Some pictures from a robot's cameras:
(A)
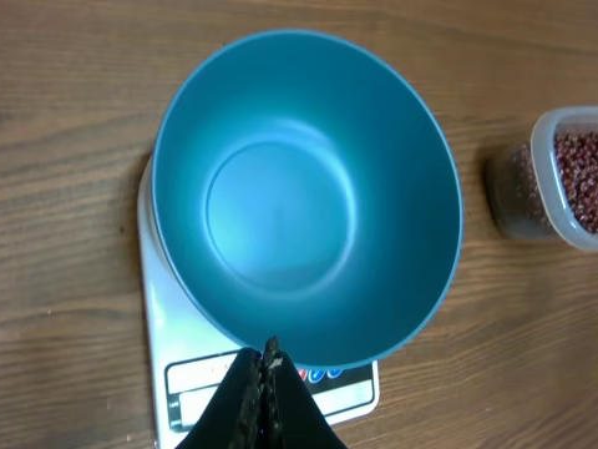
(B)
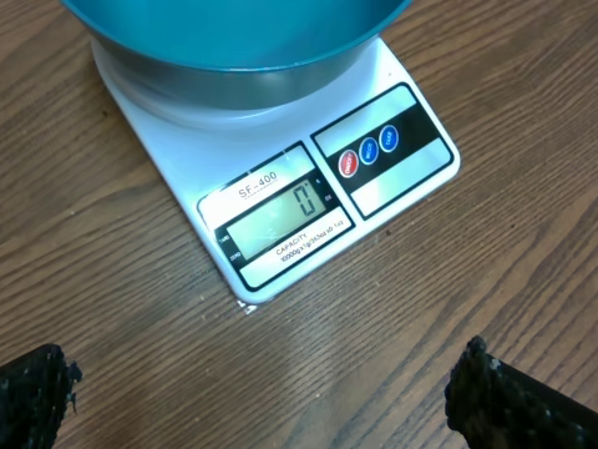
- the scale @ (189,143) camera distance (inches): 8.4
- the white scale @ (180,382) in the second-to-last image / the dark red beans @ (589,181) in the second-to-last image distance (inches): 15.3
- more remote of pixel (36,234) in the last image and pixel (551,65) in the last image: pixel (551,65) in the last image
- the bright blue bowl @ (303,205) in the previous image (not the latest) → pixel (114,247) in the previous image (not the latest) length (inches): 4.8
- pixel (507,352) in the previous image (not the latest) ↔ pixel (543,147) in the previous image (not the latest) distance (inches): 7.0
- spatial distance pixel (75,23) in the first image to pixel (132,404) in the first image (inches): 9.7
